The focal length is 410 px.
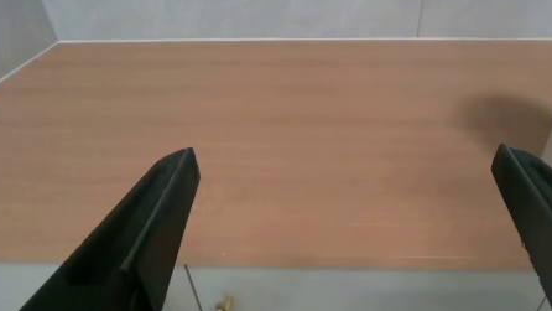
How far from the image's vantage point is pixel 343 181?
1.493ft

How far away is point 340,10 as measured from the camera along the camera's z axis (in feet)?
2.679

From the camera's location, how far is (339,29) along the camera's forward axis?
0.838 m

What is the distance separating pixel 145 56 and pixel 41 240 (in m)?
0.487

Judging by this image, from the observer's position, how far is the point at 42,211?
0.464m

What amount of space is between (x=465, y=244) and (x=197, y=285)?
0.278 m

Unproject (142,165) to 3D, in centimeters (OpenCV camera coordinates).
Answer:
(-16.1, 1.3, 51.6)

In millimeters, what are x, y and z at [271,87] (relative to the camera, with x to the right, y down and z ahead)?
(-5, -110, 669)

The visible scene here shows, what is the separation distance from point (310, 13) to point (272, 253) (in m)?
0.592

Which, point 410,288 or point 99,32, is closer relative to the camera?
point 410,288

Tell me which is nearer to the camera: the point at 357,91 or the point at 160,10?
the point at 357,91

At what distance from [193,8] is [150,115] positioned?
33.4 cm

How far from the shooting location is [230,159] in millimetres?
510

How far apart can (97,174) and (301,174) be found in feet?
0.811

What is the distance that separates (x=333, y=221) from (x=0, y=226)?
34.9 cm

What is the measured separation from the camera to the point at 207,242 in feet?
1.306

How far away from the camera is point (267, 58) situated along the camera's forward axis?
0.773 m

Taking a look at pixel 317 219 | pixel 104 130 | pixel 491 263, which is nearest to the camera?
pixel 491 263

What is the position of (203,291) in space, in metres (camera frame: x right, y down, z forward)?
(-0.078, 0.148, 0.443)

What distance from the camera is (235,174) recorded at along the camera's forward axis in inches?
19.08

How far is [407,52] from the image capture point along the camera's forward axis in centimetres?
76.3

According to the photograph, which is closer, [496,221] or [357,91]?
[496,221]

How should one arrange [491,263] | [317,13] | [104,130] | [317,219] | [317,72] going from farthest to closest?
1. [317,13]
2. [317,72]
3. [104,130]
4. [317,219]
5. [491,263]
